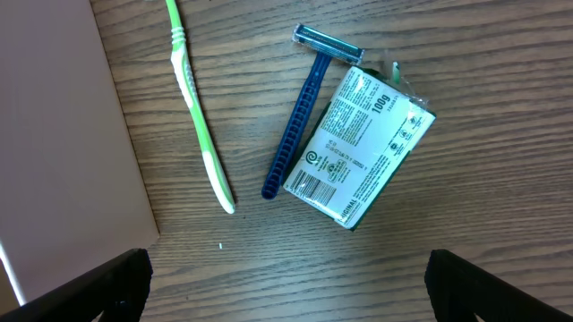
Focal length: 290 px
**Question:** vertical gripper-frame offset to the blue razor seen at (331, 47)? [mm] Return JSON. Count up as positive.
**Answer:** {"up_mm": 60}

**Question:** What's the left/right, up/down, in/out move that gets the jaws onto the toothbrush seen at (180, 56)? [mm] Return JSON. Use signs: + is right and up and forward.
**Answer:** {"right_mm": -68, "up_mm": 54, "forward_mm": 127}

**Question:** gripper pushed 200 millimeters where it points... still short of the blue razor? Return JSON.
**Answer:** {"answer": false}

